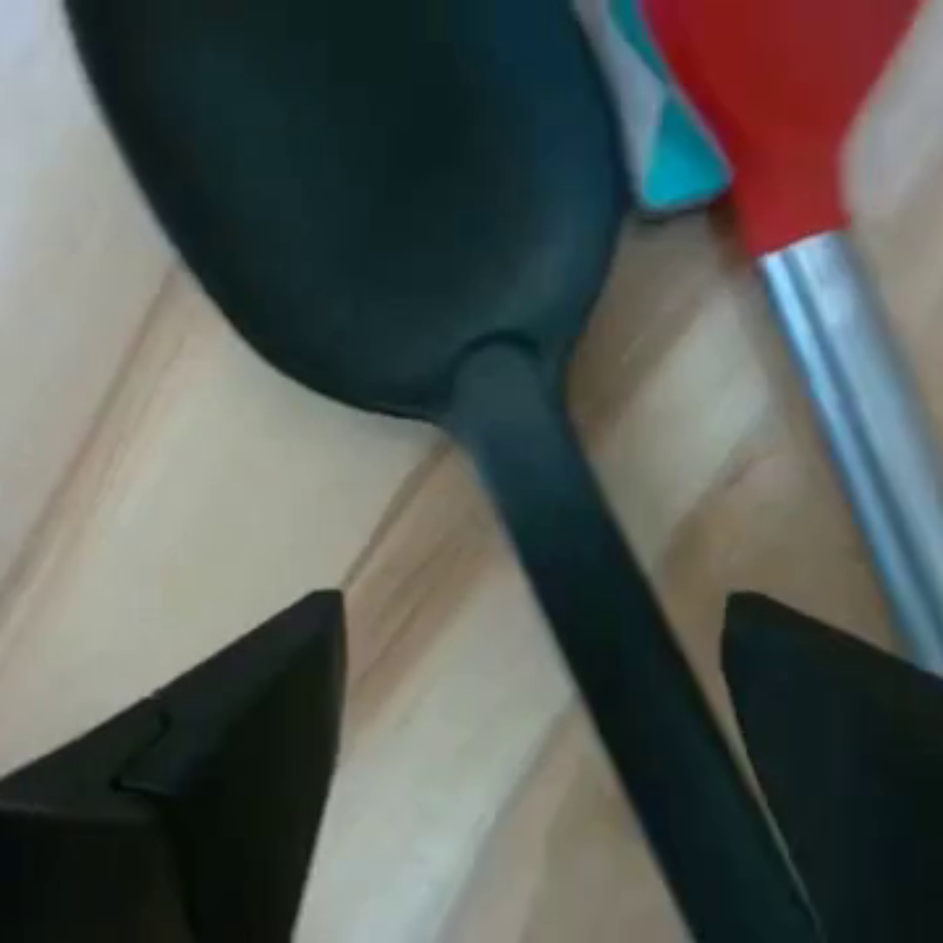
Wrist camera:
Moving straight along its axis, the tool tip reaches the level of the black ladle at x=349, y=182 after 1.6 in.
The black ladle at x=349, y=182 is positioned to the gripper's left.
